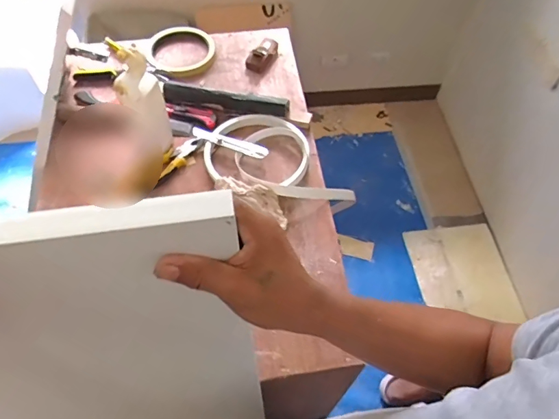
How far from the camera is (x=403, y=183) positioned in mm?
1854

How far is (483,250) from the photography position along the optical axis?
1.70 m

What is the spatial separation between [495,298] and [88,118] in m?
1.48

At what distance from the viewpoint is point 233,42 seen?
1.20 m

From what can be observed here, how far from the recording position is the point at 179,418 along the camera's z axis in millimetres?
675

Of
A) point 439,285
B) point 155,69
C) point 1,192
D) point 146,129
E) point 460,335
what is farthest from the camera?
point 1,192

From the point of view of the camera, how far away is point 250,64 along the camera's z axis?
113.9 cm

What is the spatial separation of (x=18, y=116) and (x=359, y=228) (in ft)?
5.14

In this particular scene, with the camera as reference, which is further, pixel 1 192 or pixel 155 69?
pixel 1 192

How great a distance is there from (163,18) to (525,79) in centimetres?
135.9

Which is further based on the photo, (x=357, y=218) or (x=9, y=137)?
(x=9, y=137)

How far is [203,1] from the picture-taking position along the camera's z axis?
166.9cm

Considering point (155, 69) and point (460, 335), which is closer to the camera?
point (460, 335)

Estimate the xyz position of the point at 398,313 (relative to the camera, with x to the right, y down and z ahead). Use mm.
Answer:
(109, 96, 396)

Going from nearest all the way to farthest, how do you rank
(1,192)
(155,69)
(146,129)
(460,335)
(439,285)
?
1. (460,335)
2. (146,129)
3. (155,69)
4. (439,285)
5. (1,192)

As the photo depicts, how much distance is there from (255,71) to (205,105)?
18.2 centimetres

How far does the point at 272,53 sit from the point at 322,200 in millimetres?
489

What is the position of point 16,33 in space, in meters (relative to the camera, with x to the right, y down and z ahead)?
(-1.150, -0.767, 1.888)

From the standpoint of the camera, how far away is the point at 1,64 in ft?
6.20

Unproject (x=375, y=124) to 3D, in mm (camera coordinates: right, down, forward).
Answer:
(458, -408, 2072)

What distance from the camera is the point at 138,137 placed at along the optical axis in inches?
36.92

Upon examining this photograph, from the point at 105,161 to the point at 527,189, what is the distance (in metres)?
1.42

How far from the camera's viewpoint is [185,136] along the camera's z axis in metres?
1.01
